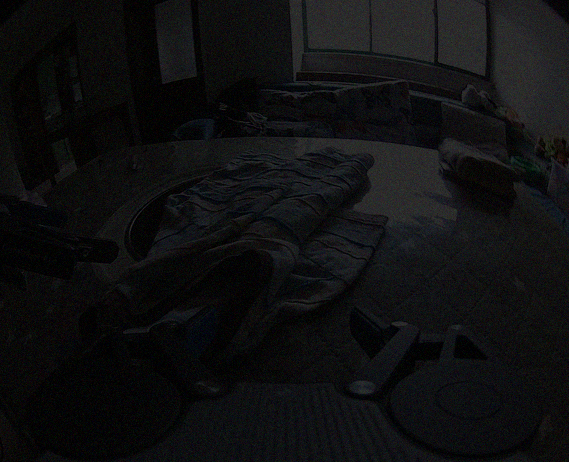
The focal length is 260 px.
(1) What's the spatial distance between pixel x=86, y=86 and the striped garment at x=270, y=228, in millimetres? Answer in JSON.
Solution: {"result_mm": 3506}
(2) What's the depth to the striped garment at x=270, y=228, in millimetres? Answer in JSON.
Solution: {"result_mm": 240}
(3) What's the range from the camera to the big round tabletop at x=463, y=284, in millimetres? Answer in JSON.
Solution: {"result_mm": 214}
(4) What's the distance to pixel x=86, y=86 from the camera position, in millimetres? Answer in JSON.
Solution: {"result_mm": 2032}
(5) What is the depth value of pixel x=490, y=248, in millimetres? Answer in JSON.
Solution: {"result_mm": 252}
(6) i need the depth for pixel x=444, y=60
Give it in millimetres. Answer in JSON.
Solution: {"result_mm": 1915}
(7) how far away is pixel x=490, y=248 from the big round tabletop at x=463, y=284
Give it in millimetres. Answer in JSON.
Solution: {"result_mm": 94}
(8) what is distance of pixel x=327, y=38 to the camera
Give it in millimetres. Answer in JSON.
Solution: {"result_mm": 2129}
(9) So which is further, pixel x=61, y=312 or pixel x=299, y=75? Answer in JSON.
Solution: {"result": "pixel x=299, y=75"}
